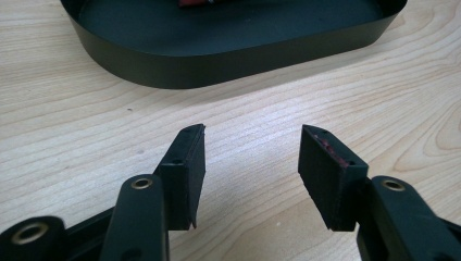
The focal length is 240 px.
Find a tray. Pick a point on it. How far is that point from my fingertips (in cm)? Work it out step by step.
Where the fingertips would meet: pixel (250, 146), depth ~ 11.4 cm
Tray: pixel (169, 47), depth ~ 17.7 cm
Forward = object depth - fingertip depth = 17.7 - 11.4 = 6.3 cm
Right of the fingertips ~ -5.6 cm
Down from the fingertips ~ -7.0 cm
Straight-line distance = sqrt(forward**2 + right**2 + down**2) = sqrt(6.3**2 + (-5.6)**2 + (-7.0)**2) = 11.0 cm
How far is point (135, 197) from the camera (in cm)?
6.3
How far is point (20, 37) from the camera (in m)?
0.165
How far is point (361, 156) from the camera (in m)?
0.154
